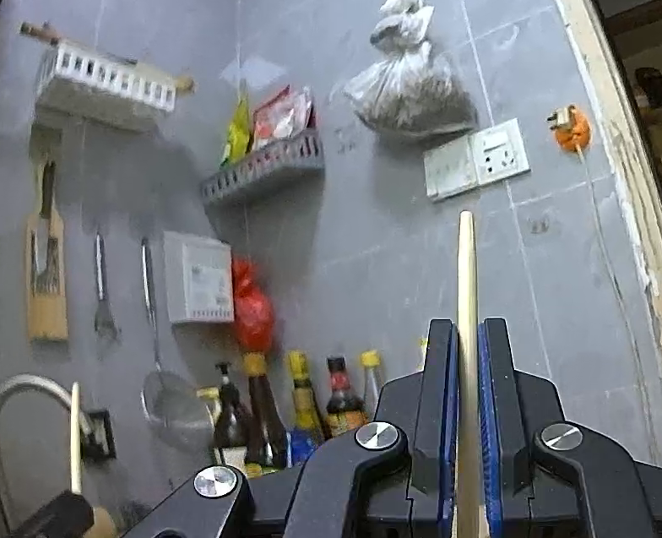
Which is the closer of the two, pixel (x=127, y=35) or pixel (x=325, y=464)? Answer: pixel (x=325, y=464)
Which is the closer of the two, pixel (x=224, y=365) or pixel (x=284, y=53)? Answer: pixel (x=224, y=365)
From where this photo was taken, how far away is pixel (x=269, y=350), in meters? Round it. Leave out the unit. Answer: 1.00
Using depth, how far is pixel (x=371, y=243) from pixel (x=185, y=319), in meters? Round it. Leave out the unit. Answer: 0.35
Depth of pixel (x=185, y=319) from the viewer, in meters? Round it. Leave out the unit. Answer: 0.88
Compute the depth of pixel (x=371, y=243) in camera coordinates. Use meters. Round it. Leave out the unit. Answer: 0.89
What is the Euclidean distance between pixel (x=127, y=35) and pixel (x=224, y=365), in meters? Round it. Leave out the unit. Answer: 0.67
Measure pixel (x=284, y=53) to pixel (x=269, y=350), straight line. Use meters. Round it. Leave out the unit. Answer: 0.63
